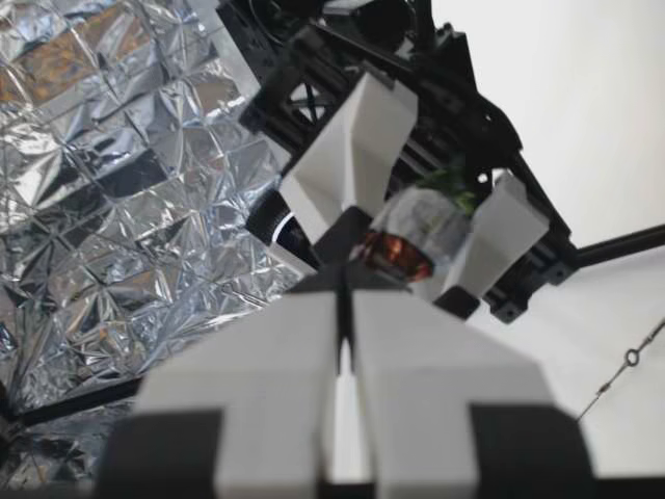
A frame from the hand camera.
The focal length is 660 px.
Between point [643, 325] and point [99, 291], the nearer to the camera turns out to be point [643, 325].
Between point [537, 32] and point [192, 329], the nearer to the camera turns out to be point [537, 32].
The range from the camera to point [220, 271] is 89.6 cm.
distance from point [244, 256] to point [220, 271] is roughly 4.0 cm
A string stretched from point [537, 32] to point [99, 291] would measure 66.0 cm.
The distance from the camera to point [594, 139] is 85.1 cm.
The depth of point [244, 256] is 88.9 cm.
